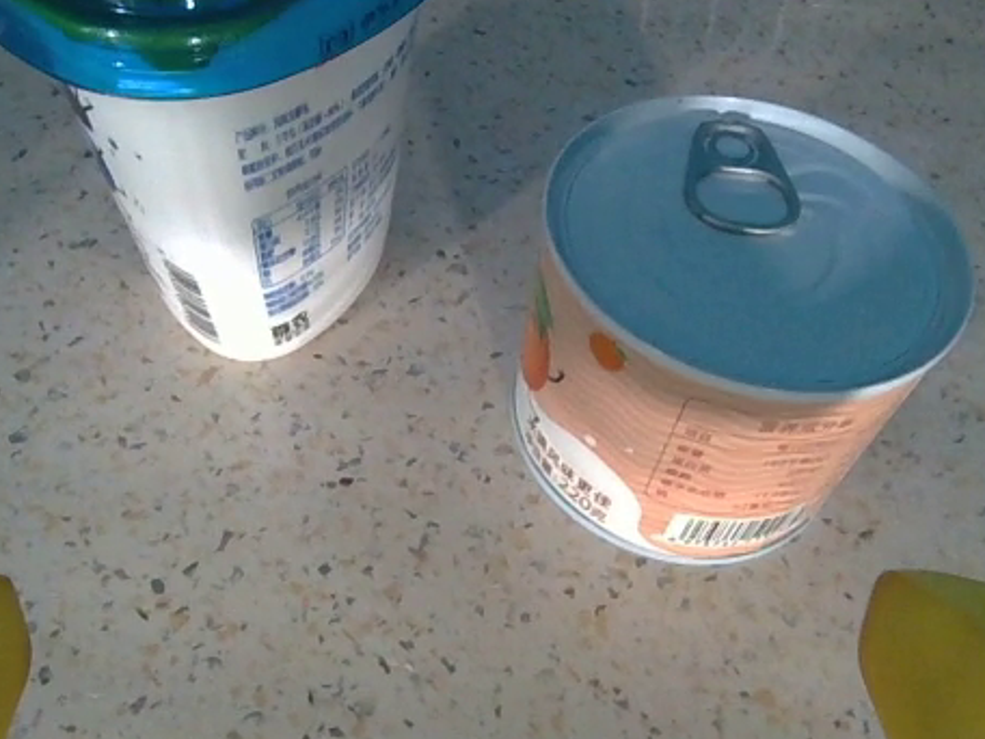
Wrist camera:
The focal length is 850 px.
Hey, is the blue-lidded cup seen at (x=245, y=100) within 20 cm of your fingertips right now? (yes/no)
yes

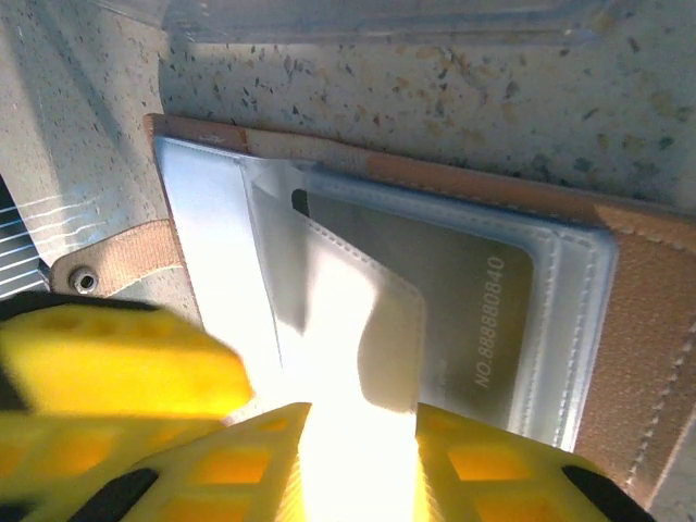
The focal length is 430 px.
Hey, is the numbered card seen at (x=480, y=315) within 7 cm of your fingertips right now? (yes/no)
yes

